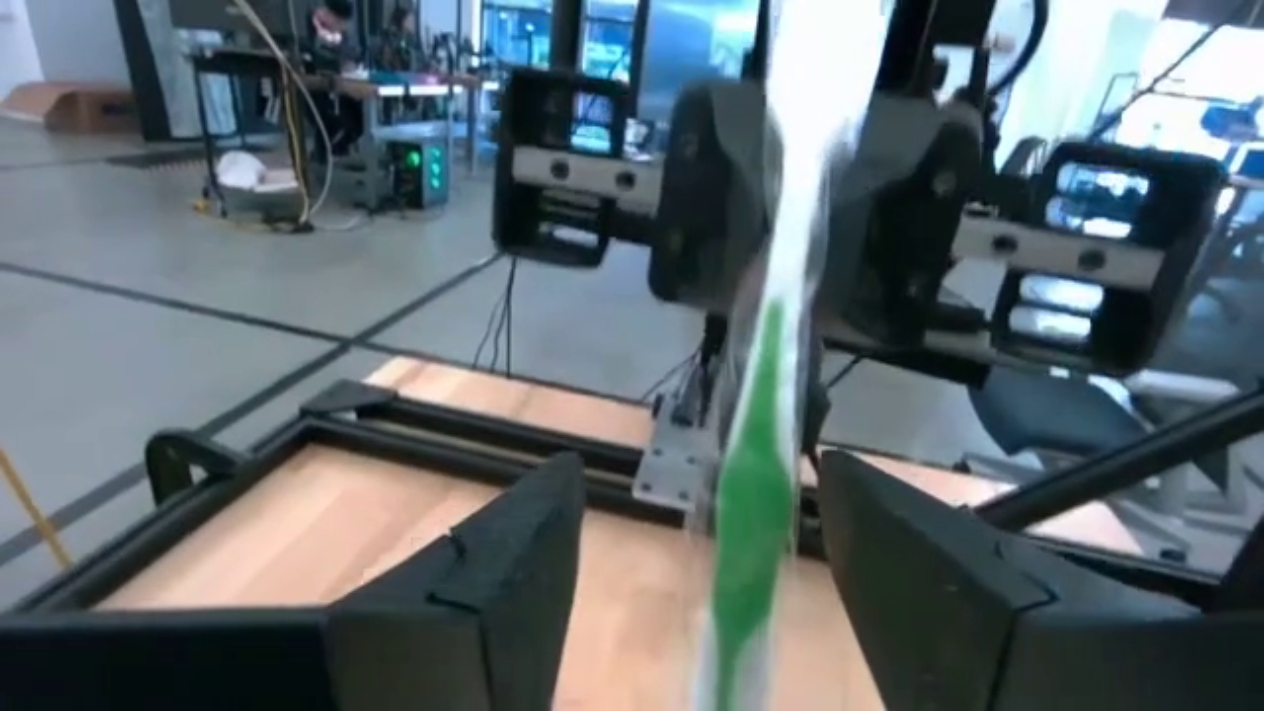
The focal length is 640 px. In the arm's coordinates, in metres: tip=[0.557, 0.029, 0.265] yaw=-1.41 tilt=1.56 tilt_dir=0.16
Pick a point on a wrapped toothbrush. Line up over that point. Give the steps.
Wrapped toothbrush: pixel (761, 423)
Where the gripper would land: below the image
Error right in the image ≈ 0.004 m
Error up in the image ≈ -0.019 m, after correcting for the viewing angle (in raw pixels, the point is above the landing spot)
Image right, in the arm's axes = (cos(yaw), sin(yaw)) = (cos(-1.41), sin(-1.41)) = (0.160, -0.987)
Image up, in the arm's axes = (-sin(yaw), cos(yaw)) = (0.987, 0.160)
Move = error right × image right + error up × image up = 0.004 × (0.160, -0.987) + (-0.019) × (0.987, 0.160) = (-0.018, -0.007) m
New position = tip + move = (0.557, 0.029) + (-0.018, -0.007) = (0.539, 0.022) m
Length of the move = √((-0.018)² + (-0.007)²) = 0.019 m
Lined up before moving (within 0.02 m)? 0.019 < 0.02, so yes
